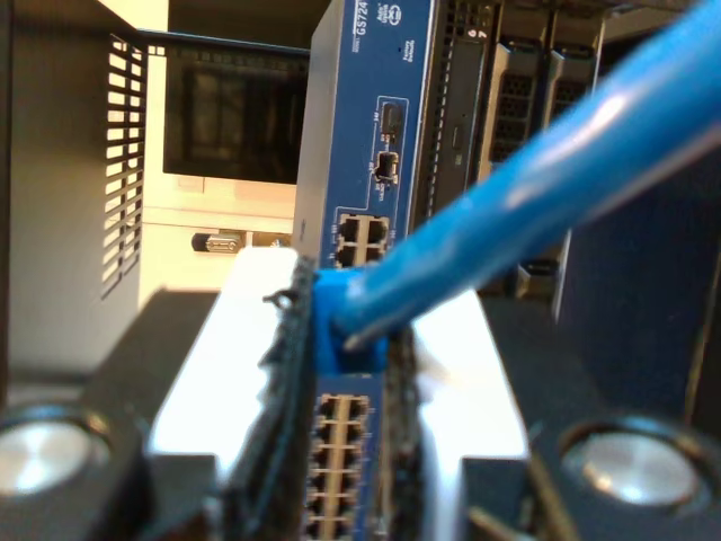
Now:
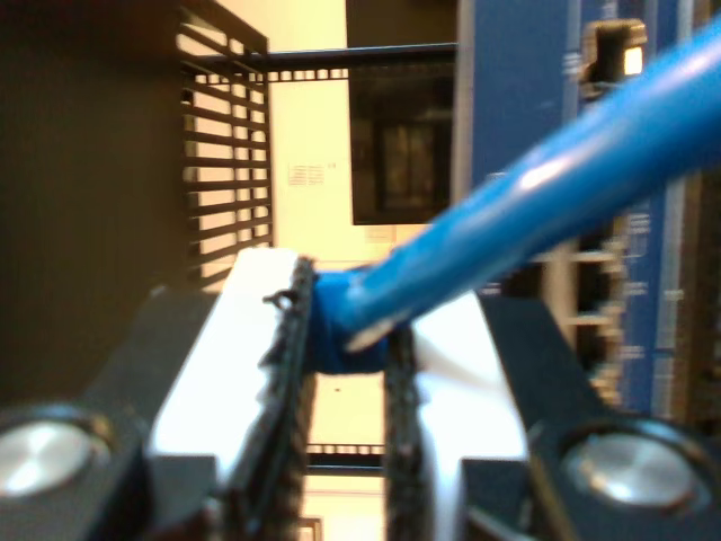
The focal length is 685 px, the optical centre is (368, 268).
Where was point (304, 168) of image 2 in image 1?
hidden
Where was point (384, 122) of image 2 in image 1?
[194, 70]
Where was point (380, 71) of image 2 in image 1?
[219, 47]
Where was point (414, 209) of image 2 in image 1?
[222, 160]
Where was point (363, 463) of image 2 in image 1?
hidden
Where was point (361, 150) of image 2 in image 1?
[170, 94]
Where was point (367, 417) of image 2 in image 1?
hidden
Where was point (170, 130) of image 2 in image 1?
[99, 106]
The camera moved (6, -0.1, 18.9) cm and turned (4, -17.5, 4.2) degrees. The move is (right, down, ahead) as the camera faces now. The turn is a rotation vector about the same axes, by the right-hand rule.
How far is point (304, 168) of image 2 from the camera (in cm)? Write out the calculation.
Match in image 1: hidden, so can't triangulate
Estimated depth ≈ 238.1 cm
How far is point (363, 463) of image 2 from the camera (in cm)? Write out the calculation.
Match in image 1: hidden, so can't triangulate
Estimated depth ≈ 86.3 cm
